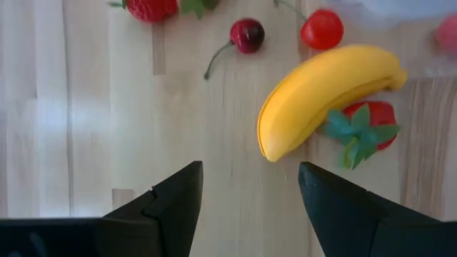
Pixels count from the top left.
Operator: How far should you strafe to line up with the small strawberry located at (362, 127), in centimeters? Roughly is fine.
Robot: Close to 6 centimeters to the right.
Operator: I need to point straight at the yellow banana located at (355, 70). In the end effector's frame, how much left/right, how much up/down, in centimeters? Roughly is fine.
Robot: To line the gripper up with the yellow banana located at (355, 70) in its own frame, it should move 6 centimeters to the right and 4 centimeters up.
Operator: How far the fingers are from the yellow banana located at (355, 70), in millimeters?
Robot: approx 79 millimeters
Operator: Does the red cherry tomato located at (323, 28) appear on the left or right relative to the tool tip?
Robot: Right, that's it.
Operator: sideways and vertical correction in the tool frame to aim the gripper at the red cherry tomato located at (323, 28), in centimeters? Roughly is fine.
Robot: It's 5 centimeters to the right and 7 centimeters up in the gripper's frame.
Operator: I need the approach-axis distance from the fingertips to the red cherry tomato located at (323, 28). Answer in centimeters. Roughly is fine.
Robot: 6 centimeters forward.
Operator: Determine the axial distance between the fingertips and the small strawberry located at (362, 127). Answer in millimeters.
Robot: Roughly 21 millimeters ahead of the tips.
